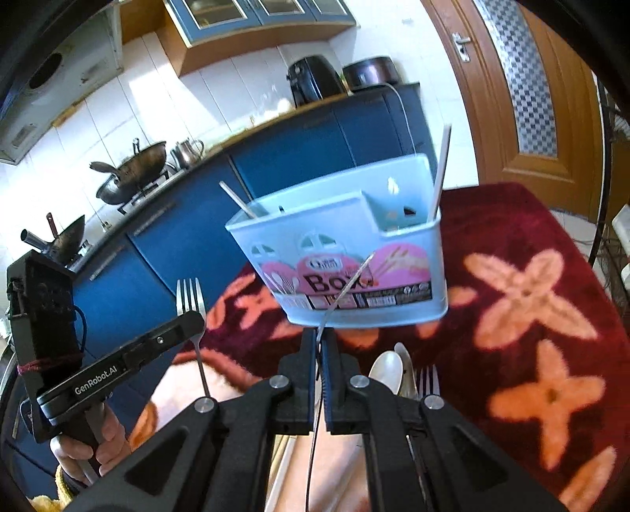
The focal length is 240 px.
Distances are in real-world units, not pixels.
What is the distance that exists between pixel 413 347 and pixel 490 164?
1.446 metres

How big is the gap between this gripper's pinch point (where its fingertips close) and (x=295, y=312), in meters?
0.148

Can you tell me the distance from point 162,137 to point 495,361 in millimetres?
1320

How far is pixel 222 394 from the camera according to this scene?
23.0 cm

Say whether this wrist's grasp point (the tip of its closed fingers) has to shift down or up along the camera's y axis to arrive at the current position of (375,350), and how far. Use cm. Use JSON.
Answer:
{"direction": "down", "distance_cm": 3.4}

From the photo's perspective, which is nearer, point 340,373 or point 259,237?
point 340,373

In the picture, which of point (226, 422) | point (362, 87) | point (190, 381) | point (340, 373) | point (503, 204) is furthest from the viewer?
point (362, 87)

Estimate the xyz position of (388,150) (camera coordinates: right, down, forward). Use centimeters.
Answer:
(35.9, -60.5, 103.7)

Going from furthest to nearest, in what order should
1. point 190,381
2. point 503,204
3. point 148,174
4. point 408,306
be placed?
1. point 148,174
2. point 503,204
3. point 190,381
4. point 408,306

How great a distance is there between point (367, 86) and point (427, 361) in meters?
1.402

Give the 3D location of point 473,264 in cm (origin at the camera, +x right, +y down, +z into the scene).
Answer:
(18.3, -1.1, 23.8)

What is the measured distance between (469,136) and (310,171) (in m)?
1.055

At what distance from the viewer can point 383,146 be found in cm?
100.9

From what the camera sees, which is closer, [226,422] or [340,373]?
[226,422]

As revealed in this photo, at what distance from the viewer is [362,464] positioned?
0.425 ft

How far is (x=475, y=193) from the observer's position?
0.340 meters

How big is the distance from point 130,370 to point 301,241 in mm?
158

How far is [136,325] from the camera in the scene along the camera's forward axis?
584mm

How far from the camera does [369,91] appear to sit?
850 mm

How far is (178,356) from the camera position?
0.311 metres

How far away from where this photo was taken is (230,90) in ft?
3.088

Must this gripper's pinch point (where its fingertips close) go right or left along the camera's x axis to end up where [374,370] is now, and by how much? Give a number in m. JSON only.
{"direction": "right", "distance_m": 0.046}

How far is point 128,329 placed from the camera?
56.7 centimetres

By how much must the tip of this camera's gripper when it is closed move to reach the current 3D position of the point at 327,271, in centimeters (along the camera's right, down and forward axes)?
(0.9, -3.8, 7.6)

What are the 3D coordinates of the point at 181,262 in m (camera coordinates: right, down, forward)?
(-0.398, -0.032, 0.640)

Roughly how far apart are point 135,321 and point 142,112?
3.145 ft

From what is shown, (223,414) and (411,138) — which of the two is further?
(411,138)
